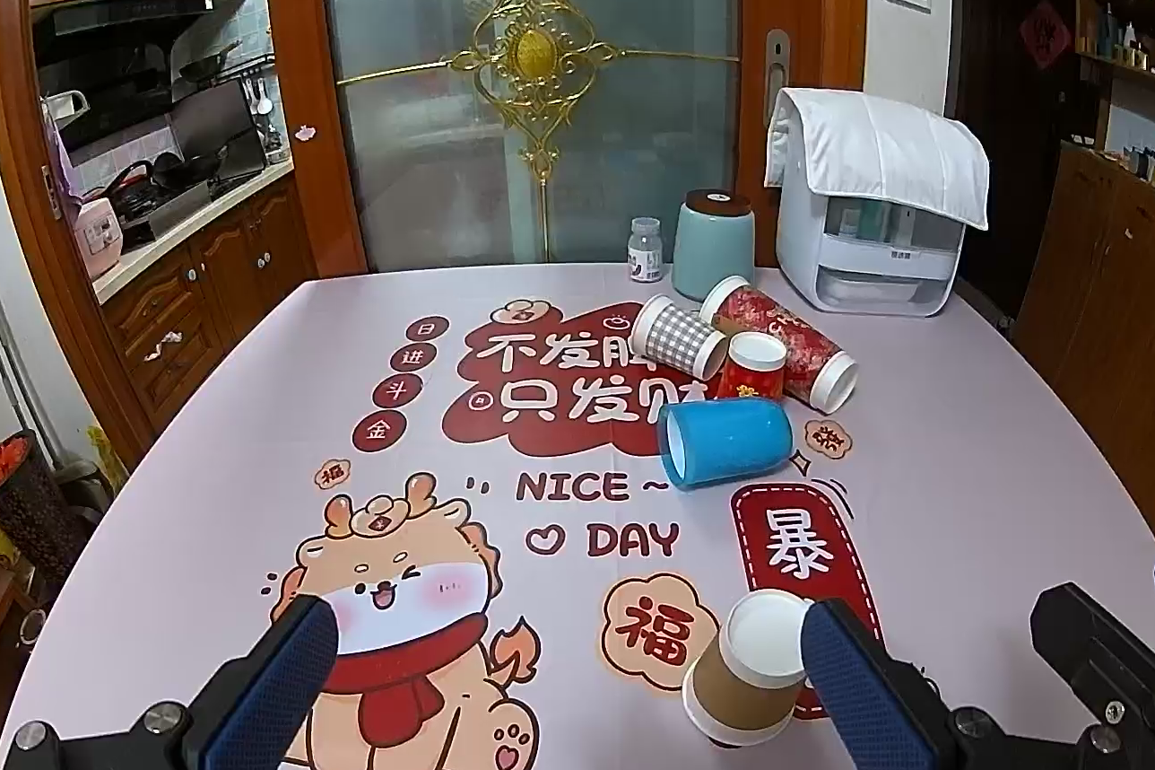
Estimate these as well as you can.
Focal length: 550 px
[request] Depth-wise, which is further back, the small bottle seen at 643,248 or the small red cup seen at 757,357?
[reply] The small bottle.
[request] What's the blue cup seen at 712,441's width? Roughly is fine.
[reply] 66 millimetres.
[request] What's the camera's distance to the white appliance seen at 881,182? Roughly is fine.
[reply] 536 millimetres.
